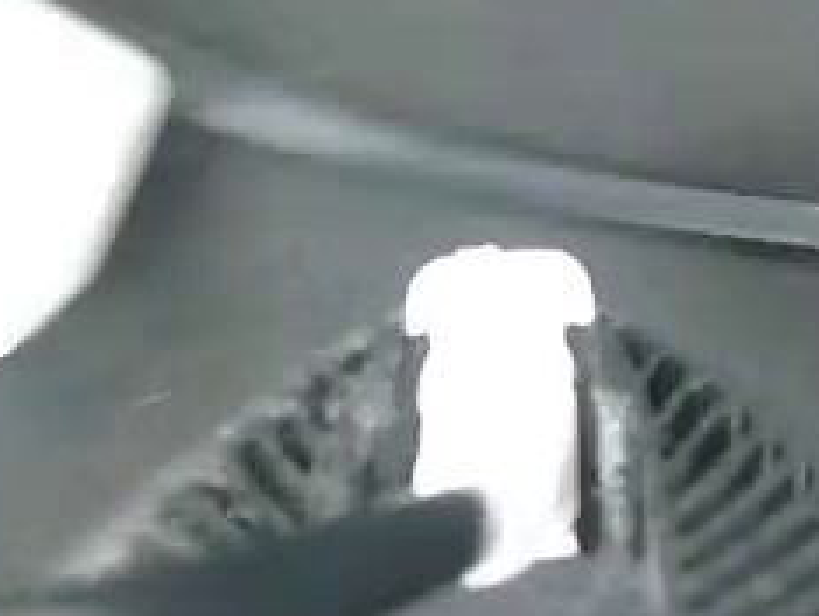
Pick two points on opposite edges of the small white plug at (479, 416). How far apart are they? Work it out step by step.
Actual size ≈ 1.2 cm
Edges: (418, 416), (579, 416)
Apparent size = 579 − 418 = 161 px
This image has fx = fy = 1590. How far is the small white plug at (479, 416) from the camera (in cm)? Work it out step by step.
Depth = focal length × actual size / apparent size = 1590 × 1.2 / 161 = 11.9 cm
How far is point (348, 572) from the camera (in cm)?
9.0
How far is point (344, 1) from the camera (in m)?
0.169
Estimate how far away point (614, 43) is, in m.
0.172
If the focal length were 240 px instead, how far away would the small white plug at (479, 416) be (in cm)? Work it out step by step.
Depth = focal length × actual size / apparent size = 240 × 1.2 / 161 = 1.8 cm
